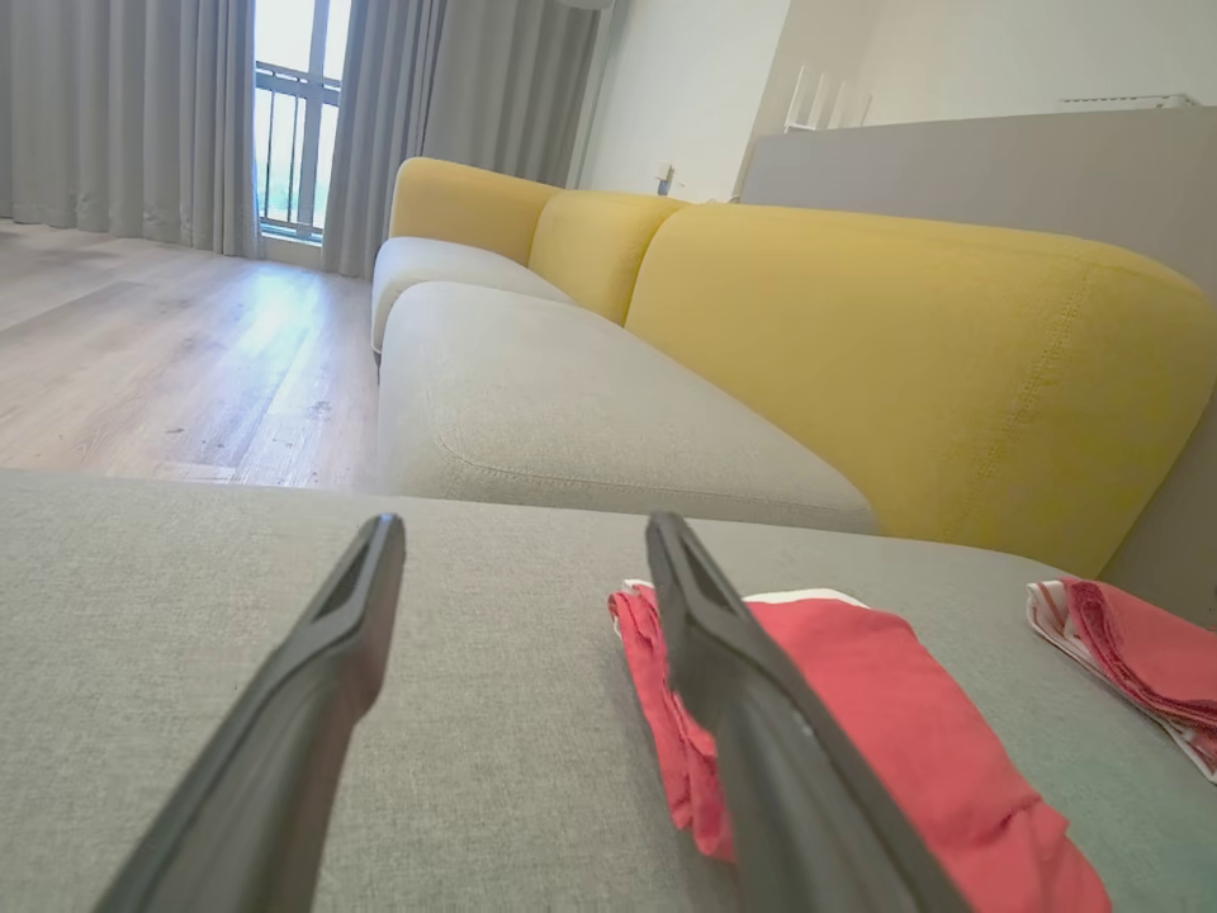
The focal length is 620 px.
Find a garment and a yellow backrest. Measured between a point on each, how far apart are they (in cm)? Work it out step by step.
Garment: at (991, 828), depth ~ 19.8 cm
Yellow backrest: at (980, 359), depth ~ 68.6 cm
Offset across the image ~ 44.3 cm
Depth offset = 68.6 - 19.8 = 48.8 cm
Straight-line distance = sqrt(offset across the image**2 + depth offset**2) = sqrt(44.3**2 + 48.8**2) = 65.9 cm
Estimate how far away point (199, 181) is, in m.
3.084
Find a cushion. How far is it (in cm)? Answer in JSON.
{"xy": [540, 414], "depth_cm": 69.0}
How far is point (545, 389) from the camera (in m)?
0.763
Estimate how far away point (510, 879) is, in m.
0.184
